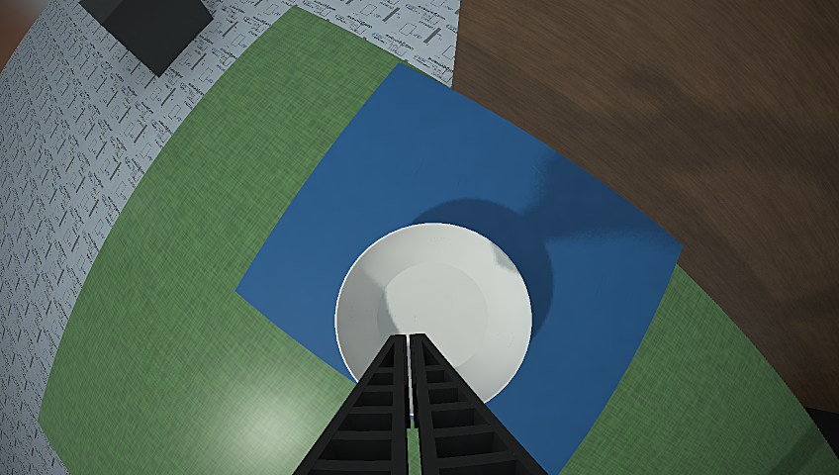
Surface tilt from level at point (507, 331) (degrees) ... 63
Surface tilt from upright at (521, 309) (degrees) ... 14
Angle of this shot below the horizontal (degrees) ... 80
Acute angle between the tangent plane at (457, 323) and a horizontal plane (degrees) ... 0
